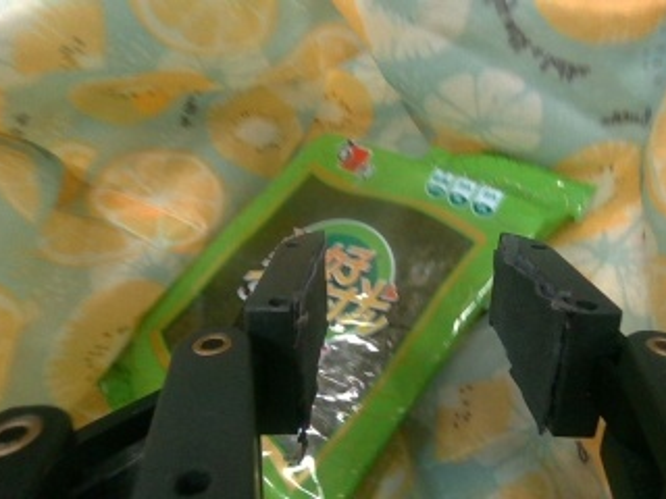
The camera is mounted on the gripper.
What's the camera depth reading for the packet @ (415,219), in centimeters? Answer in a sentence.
The camera is 16.1 cm from the packet @ (415,219).
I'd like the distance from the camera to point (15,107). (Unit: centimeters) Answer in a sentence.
It's 13.5 cm away.
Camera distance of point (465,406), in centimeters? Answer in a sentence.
It's 13.3 cm away.
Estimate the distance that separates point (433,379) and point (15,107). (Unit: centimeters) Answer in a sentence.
That's roughly 14.6 cm.
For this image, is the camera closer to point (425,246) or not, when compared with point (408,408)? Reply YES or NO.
NO
